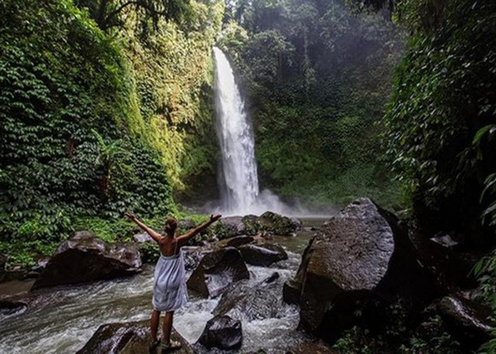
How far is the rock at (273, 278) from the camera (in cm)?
570.7
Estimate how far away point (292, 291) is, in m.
4.566
